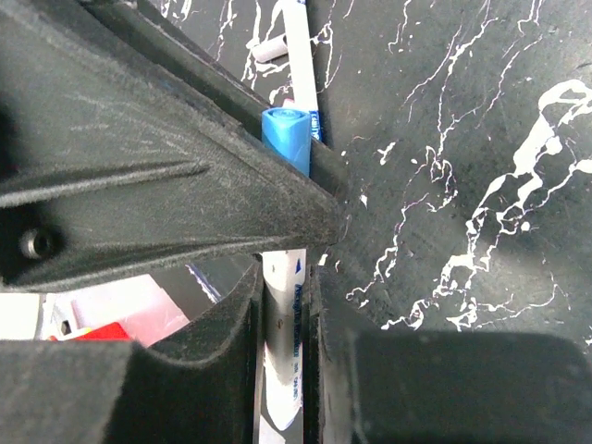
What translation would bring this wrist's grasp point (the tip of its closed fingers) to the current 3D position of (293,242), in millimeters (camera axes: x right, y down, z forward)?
(2, -14, -50)

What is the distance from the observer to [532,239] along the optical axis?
8.20 inches

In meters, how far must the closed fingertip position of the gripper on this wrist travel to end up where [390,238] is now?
0.129

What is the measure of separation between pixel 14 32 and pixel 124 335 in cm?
49.2

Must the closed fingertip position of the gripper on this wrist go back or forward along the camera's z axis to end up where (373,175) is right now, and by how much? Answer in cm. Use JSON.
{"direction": "forward", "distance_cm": 11.1}

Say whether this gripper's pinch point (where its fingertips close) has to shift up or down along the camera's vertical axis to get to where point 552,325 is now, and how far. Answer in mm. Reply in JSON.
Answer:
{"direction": "down", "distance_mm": 37}

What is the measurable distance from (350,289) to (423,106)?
133mm

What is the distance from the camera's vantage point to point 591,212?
0.623ft

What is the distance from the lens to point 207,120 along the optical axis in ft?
0.274

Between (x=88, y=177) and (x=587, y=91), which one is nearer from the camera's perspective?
(x=88, y=177)

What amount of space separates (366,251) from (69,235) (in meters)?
0.202

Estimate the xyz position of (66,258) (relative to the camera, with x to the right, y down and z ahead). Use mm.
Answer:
(-57, 9, 101)

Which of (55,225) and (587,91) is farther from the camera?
(587,91)

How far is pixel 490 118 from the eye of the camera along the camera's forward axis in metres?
0.211

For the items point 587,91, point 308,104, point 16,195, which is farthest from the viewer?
point 308,104

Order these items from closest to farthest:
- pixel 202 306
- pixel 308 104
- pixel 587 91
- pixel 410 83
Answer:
pixel 587 91 → pixel 410 83 → pixel 308 104 → pixel 202 306

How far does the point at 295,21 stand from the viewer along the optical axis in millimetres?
265

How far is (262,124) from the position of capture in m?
0.098

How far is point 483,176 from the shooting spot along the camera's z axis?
0.717 ft

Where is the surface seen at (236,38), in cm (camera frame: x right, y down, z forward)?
(-4.6, -14.3, 31.4)

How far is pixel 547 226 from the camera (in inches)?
7.98

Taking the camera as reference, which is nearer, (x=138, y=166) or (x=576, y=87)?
(x=138, y=166)

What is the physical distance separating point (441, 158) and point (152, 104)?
0.189m

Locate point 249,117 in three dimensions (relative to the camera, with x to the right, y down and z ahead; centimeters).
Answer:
(-1.2, -2.6, 10.2)

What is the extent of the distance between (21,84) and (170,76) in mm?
30

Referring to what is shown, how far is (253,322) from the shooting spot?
8.9cm

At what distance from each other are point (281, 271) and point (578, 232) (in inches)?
6.63
